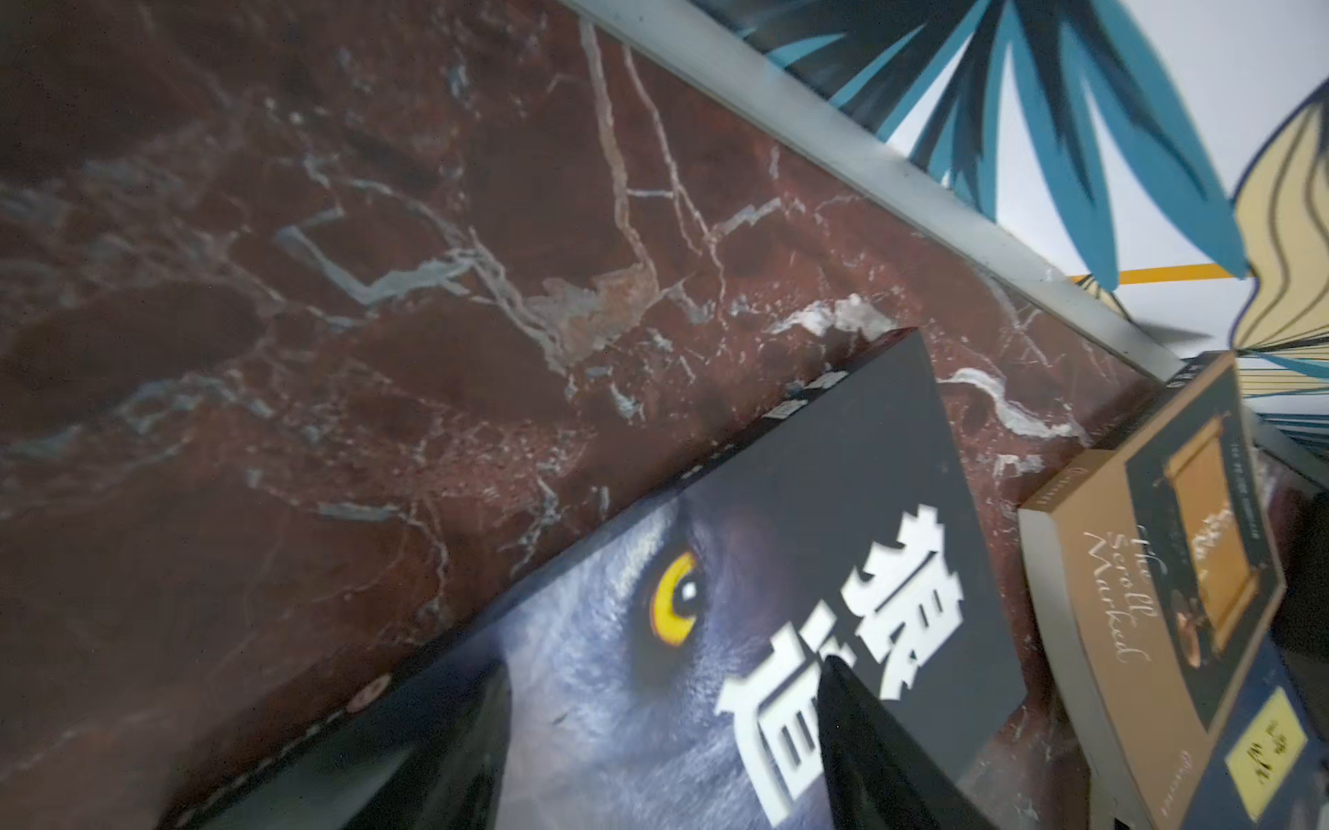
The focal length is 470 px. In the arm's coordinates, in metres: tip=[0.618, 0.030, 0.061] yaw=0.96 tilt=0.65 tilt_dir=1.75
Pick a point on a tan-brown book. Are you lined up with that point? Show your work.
Tan-brown book: at (1122, 575)
Spot straight below the gripper: (630, 640)
Offset right in the picture ≈ 0.241 m
Offset up in the picture ≈ -0.023 m (measured in the arm's xy plane; from this camera angle, the point appears above the landing spot)
Picture right, in the arm's axes = (cos(yaw), sin(yaw)) = (cos(0.96), sin(0.96)) = (0.574, 0.819)
Picture up, in the arm's axes = (-sin(yaw), cos(yaw)) = (-0.819, 0.574)
Move = offset right * picture right + offset up * picture up = 0.241 * (0.574, 0.819) + (-0.023) * (-0.819, 0.574) = (0.157, 0.184) m
Goal = tip + move = (0.618, 0.030) + (0.157, 0.184) = (0.775, 0.214) m
Distance to move = sqrt(0.157^2 + 0.184^2) = 0.242 m
Lined up (within 0.02 m)? 0.242 >= 0.02, so no
